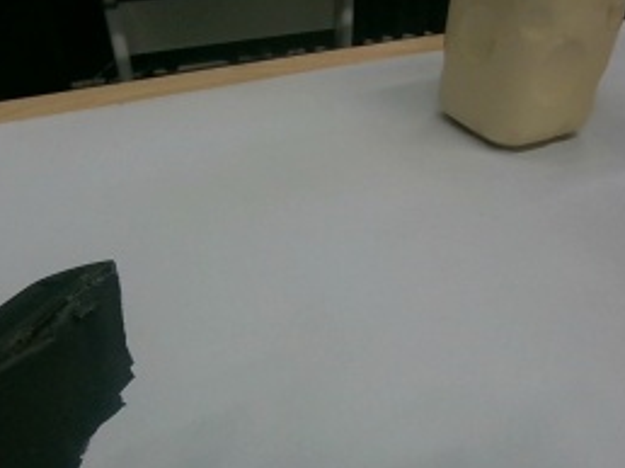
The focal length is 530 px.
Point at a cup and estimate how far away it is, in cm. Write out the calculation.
Position in the image: (529, 52)
Edges: (444, 60), (609, 60)
Span in the image = 609 − 444 = 165 px
Real span ≈ 9.9 cm
Distance from the camera = focal length × real span ÷ span in the image = 530 × 9.9 ÷ 165 = 31.8 cm
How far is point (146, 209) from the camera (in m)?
0.278
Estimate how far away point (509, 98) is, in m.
0.315
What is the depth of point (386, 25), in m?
2.170
